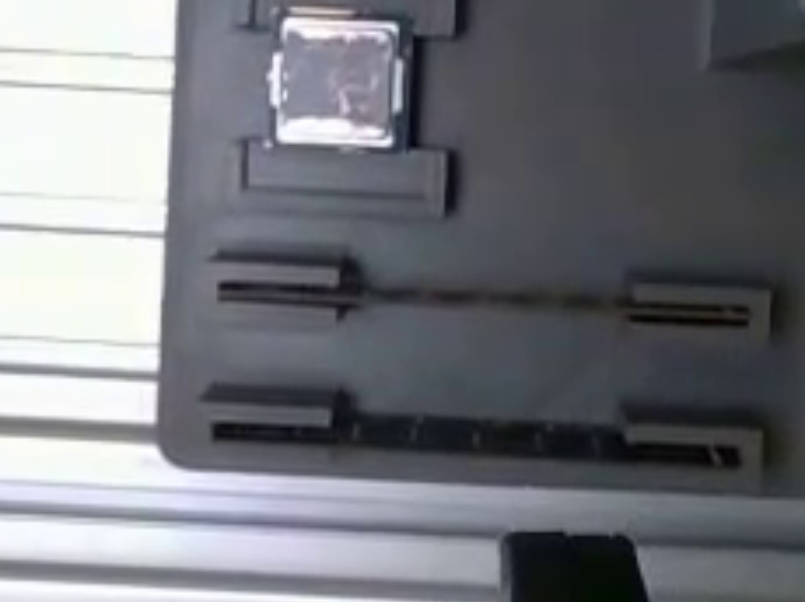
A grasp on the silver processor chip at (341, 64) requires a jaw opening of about 0.035 m.
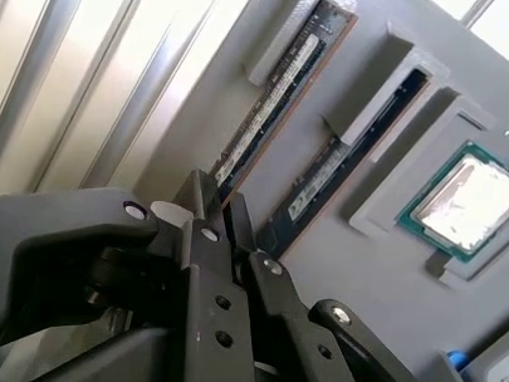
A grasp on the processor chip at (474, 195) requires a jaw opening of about 0.036 m.
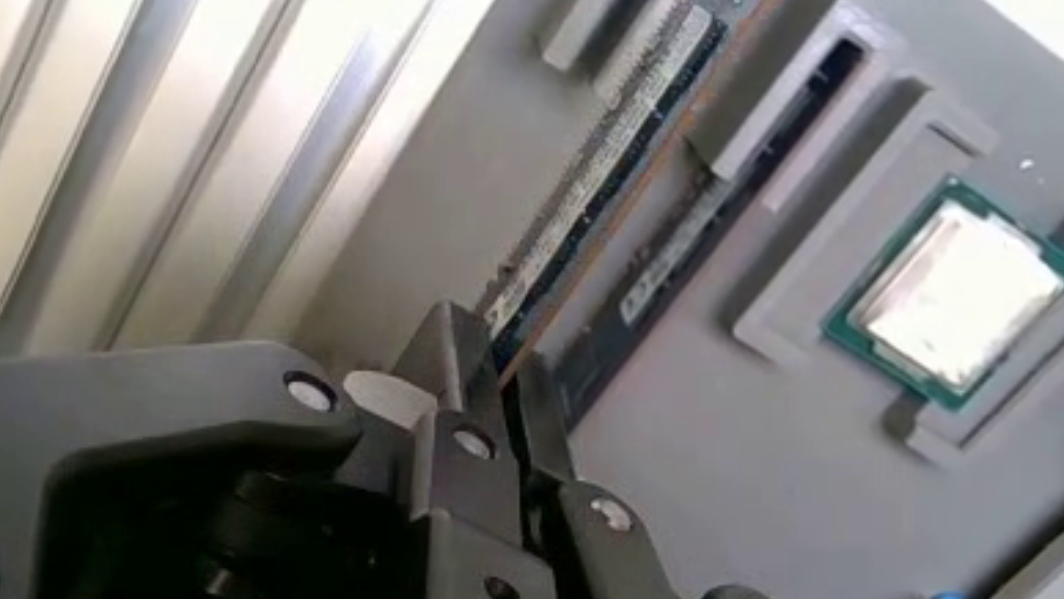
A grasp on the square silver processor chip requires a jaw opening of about 0.033 m.
